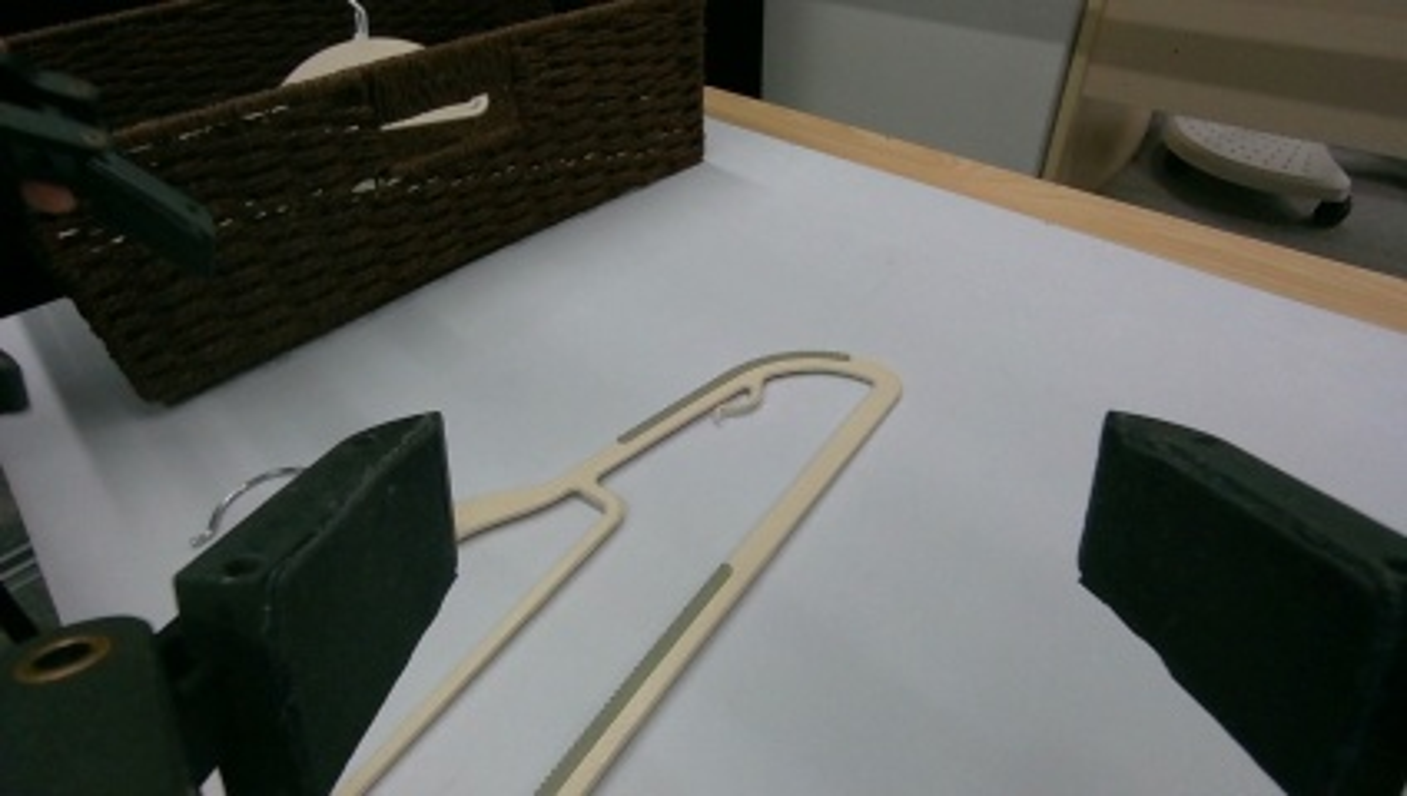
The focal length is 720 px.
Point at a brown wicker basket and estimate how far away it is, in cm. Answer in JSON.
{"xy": [360, 207], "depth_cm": 36.7}
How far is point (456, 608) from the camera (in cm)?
26.0
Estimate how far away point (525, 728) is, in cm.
22.5
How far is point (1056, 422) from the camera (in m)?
0.309
